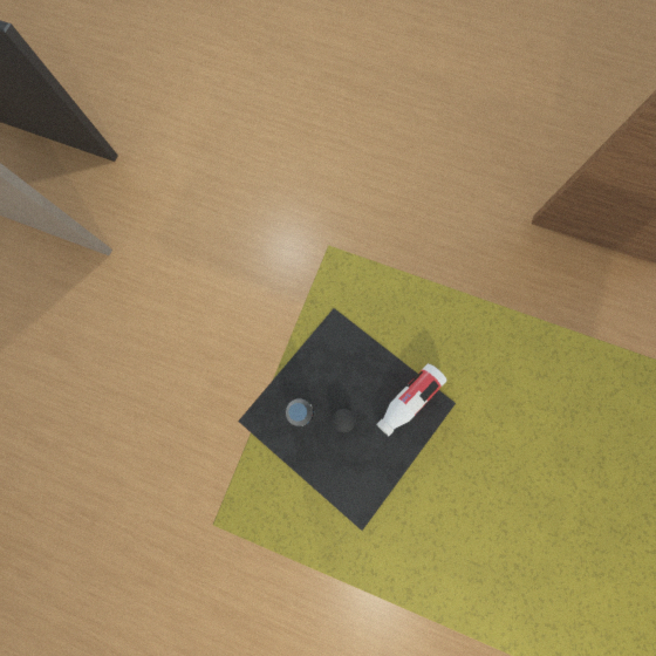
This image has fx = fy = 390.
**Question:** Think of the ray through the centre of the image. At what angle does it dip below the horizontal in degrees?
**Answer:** 77 degrees

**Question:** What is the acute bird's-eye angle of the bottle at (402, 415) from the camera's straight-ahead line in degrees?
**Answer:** 48 degrees

